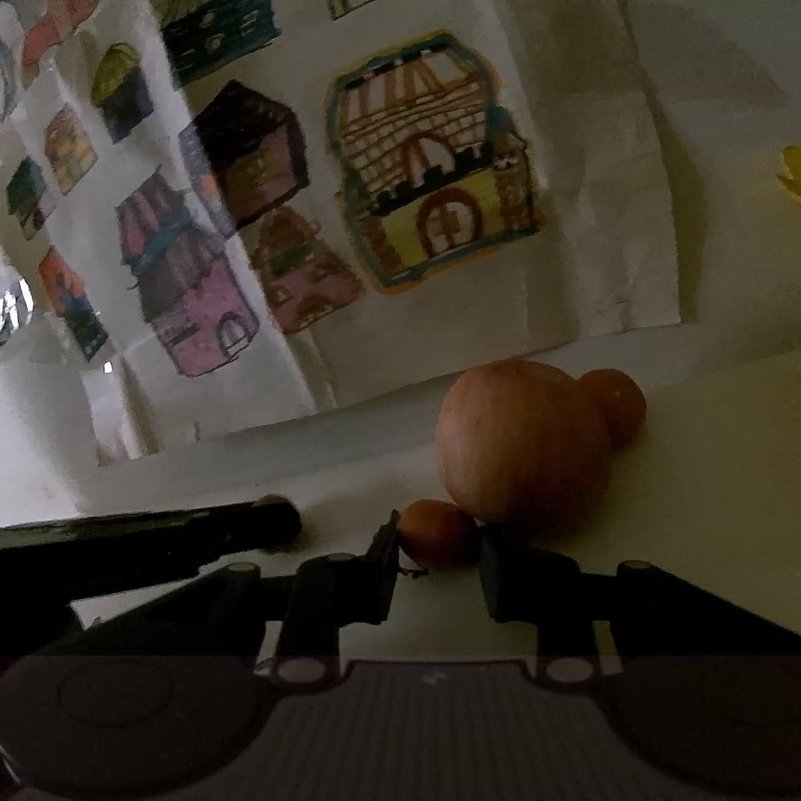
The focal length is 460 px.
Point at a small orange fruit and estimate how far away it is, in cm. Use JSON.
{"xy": [437, 533], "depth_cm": 13.3}
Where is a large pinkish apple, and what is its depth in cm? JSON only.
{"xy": [522, 447], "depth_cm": 13.3}
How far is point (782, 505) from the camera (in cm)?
12.8
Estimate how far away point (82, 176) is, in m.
0.165
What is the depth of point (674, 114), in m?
0.140
